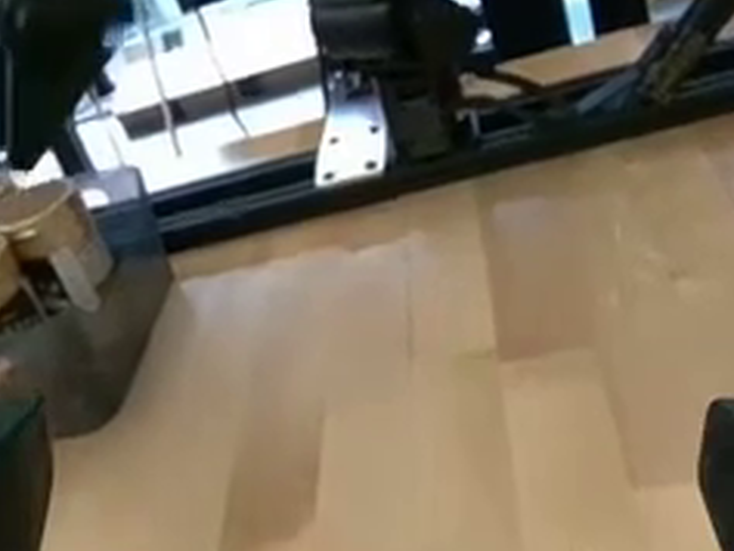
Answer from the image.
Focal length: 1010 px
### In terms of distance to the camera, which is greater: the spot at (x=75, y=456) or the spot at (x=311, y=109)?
spot at (x=311, y=109)

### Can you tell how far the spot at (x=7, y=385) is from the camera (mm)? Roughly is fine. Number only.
564

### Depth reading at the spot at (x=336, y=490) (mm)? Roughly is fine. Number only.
482

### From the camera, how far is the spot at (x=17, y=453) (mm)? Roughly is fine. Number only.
92

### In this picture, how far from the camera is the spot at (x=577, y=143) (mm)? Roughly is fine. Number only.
685

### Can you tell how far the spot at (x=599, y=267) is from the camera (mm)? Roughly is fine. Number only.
569

